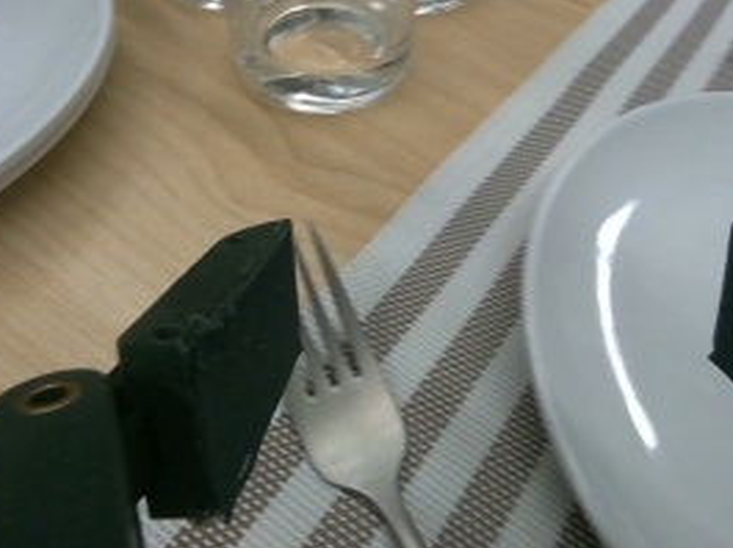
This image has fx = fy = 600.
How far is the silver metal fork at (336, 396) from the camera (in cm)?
14.0
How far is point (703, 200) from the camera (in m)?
0.198
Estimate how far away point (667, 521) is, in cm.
12.8
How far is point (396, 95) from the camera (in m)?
0.220
